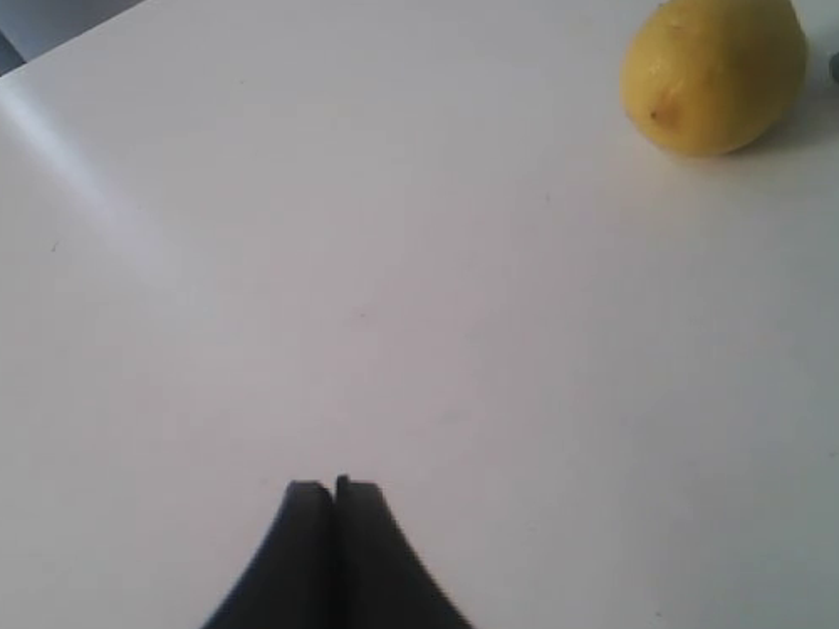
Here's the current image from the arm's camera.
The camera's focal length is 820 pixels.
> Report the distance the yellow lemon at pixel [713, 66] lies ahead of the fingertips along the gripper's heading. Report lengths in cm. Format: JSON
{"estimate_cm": 17.8}
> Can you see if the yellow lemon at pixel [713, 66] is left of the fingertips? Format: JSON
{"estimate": false}
